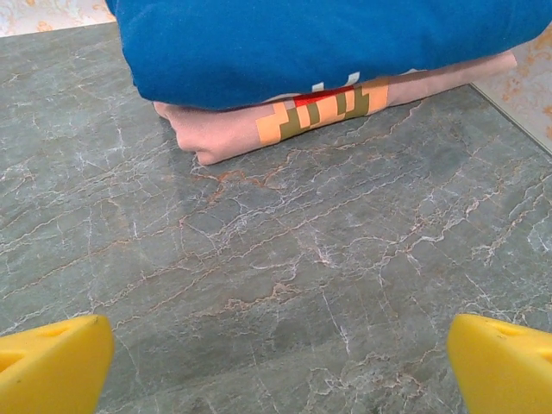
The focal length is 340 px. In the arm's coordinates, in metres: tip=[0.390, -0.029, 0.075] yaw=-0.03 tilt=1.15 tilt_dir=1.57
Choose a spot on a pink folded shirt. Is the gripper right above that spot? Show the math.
Pink folded shirt: at (216, 138)
Going straight down, the gripper lands at: (287, 381)
Offset right in the picture ≈ -0.041 m
Offset up in the picture ≈ 0.126 m
Picture right, in the arm's axes = (cos(yaw), sin(yaw)) = (cos(-0.03), sin(-0.03)) = (1.000, -0.030)
Picture up, in the arm's axes = (-sin(yaw), cos(yaw)) = (0.030, 1.000)
Move = offset right * picture right + offset up * picture up = -0.041 * (1.000, -0.030) + 0.126 * (0.030, 1.000) = (-0.037, 0.127) m
Goal = tip + move = (0.390, -0.029) + (-0.037, 0.127) = (0.353, 0.098) m
Distance to move = sqrt((-0.037)^2 + 0.127^2) = 0.132 m
Lined up (within 0.02 m)? 0.132 >= 0.02, so no
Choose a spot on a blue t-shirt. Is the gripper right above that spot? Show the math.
Blue t-shirt: at (302, 43)
Going straight down, the gripper lands at: (287, 381)
Offset right in the picture ≈ 0.012 m
Offset up in the picture ≈ 0.145 m
Picture right, in the arm's axes = (cos(yaw), sin(yaw)) = (cos(-0.03), sin(-0.03)) = (1.000, -0.030)
Picture up, in the arm's axes = (-sin(yaw), cos(yaw)) = (0.030, 1.000)
Move = offset right * picture right + offset up * picture up = 0.012 * (1.000, -0.030) + 0.145 * (0.030, 1.000) = (0.016, 0.145) m
Goal = tip + move = (0.390, -0.029) + (0.016, 0.145) = (0.406, 0.116) m
Distance to move = sqrt(0.016^2 + 0.145^2) = 0.146 m
Lined up (within 0.02 m)? 0.146 >= 0.02, so no
